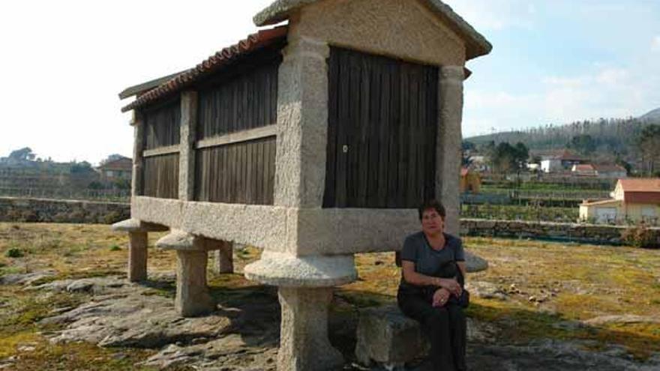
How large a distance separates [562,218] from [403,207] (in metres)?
23.4

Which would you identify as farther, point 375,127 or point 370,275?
point 370,275

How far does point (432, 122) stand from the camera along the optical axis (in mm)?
5438

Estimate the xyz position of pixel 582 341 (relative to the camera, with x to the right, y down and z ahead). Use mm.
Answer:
(2707, 1673, 5691)

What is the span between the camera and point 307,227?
446cm

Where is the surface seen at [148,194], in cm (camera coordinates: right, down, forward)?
(-302, 15, 882)

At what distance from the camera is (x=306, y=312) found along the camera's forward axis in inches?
179

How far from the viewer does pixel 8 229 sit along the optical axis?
17.2 meters

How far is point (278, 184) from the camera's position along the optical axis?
15.5 ft

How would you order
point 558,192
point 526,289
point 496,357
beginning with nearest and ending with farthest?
point 496,357, point 526,289, point 558,192

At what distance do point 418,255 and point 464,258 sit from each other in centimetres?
70

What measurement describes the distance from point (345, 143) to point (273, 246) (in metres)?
1.14

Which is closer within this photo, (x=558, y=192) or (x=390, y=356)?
(x=390, y=356)

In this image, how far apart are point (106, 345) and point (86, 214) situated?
806 inches

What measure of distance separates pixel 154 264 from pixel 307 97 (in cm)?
790

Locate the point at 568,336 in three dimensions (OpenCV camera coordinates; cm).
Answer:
(264, 167, 589)

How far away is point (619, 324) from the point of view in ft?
21.1

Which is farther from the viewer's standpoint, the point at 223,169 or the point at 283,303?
the point at 223,169

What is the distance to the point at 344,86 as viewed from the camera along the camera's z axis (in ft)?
15.8

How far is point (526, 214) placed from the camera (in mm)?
25828

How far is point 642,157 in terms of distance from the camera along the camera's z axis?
69312 mm

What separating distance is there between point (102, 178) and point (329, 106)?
6698 centimetres

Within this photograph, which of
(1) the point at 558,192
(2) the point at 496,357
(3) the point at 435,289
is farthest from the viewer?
(1) the point at 558,192
